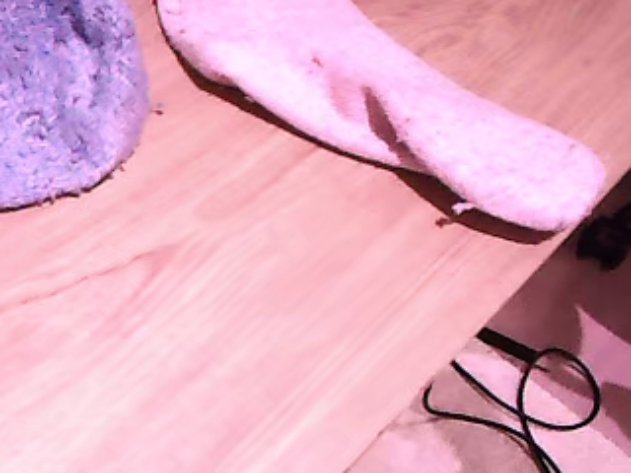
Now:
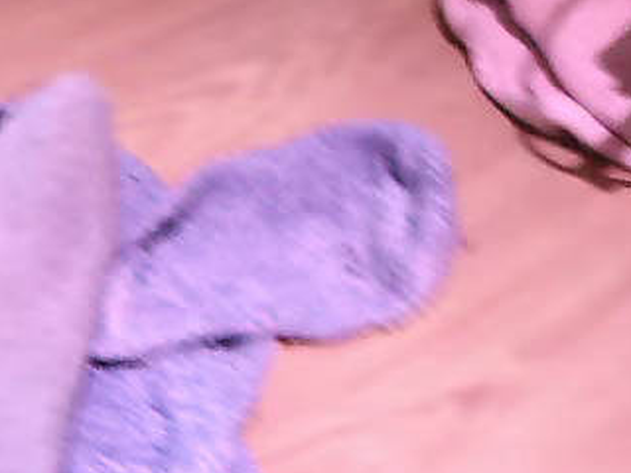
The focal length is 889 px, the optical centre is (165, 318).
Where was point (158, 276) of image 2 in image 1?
out of view
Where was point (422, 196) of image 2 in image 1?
[107, 55]
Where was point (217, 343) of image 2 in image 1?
out of view
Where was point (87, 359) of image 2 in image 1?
out of view
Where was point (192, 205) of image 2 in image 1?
out of view
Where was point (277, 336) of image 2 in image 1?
out of view
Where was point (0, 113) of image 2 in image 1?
out of view
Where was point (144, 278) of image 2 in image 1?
out of view
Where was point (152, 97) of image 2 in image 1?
out of view
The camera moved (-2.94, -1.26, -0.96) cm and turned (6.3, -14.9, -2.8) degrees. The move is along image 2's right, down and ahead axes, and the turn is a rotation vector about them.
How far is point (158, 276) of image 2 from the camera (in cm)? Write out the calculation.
In image 1: out of view, so can't triangulate
Depth ≈ 32.8 cm
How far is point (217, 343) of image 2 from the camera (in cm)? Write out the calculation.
In image 1: out of view, so can't triangulate
Depth ≈ 30.8 cm
